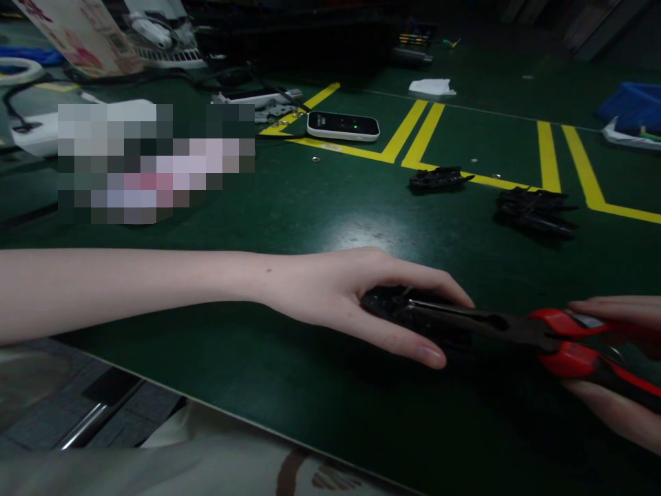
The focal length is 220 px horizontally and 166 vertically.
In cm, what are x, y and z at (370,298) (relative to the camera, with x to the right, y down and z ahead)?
(2.3, 3.8, 12.2)

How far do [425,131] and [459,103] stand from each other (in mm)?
183

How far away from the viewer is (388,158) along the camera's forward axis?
0.939ft

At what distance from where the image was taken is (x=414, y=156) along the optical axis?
0.956 feet

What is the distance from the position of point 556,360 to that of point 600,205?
0.283m

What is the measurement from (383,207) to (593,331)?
7.21 inches

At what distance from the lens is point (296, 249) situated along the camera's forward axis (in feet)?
0.644

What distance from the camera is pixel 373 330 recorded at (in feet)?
0.364

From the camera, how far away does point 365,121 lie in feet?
1.017

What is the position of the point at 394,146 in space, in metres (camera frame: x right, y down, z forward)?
(0.090, -0.186, 0.304)

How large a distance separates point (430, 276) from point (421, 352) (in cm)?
5.0

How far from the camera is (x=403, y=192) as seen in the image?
24.8 cm

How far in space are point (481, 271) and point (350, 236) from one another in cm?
11.9

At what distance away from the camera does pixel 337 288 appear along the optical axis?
0.396 ft

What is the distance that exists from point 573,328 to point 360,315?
0.104 metres

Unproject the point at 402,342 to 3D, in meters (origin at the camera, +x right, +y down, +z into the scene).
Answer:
(0.035, 0.061, 0.106)

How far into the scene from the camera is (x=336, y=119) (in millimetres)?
303

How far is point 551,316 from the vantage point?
0.357 feet
